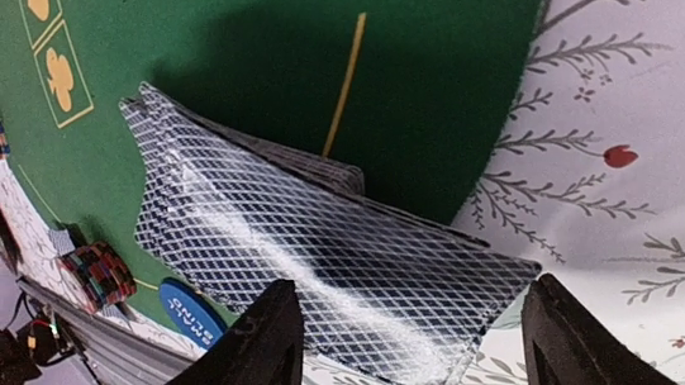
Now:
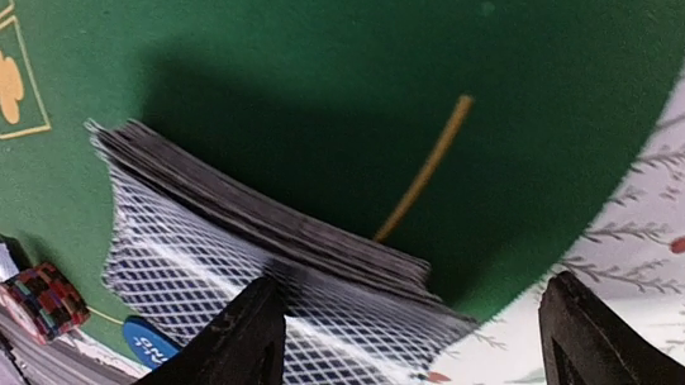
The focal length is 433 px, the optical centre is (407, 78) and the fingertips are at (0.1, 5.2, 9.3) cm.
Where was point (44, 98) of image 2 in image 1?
[88, 82]
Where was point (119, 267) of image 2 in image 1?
[149, 219]
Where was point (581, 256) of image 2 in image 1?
[509, 170]
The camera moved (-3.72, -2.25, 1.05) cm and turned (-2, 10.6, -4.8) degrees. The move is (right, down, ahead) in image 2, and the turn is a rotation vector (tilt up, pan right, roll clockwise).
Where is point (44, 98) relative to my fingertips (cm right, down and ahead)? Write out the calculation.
Match in image 1: (88, 82)
Lens distortion: large, but it has little effect on this depth
Without the rotation = (88, 82) rotated by (2, -10.6, 4.8) degrees = (-56, 31)
Shift in x = -56 − 44 = -100 px
Pixels from centre = -56 − 407 = -463 px
Depth = (focal length × move right − pixels from centre × move ahead) ÷ shift = (433 × (-3.72) − (-463) × 1.05) ÷ (-100) = (-1610.76 − (-486.15)) ÷ (-100) = -1124.61 ÷ (-100) = 11.2 cm
Right of the camera ≈ -12.4 cm
Down from the camera ≈ 0.7 cm
Offset = (right, down, depth) − fingertips = (-12.4, 0.7, 11.2) − (0.1, 5.2, 9.3) = (-12.5, -4.5, 1.9) cm
Between the fingers? no
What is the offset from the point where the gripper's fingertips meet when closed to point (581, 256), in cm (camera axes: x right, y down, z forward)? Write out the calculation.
Match in image 1: (509, 170)
Lens distortion: too large to triangulate
Depth ≈ 8.9 cm
Right of the camera ≈ 4.1 cm
Down from the camera ≈ 4.1 cm
Offset = (right, down, depth) − fingertips = (4.1, 4.1, 8.9) − (0.1, 5.2, 9.3) = (4.0, -1.1, -0.4) cm
Between the fingers? maybe
